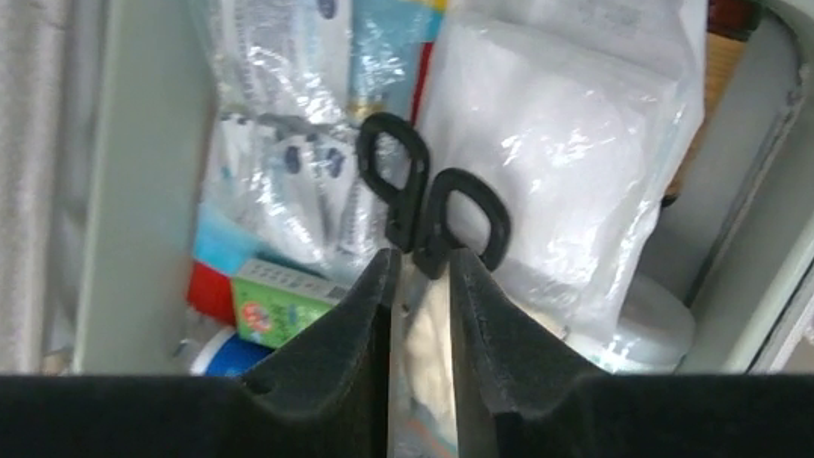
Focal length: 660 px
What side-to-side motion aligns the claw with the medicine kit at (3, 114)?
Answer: Should be 13.0 cm left.
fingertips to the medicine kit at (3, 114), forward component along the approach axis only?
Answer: About 6.2 cm along the axis.
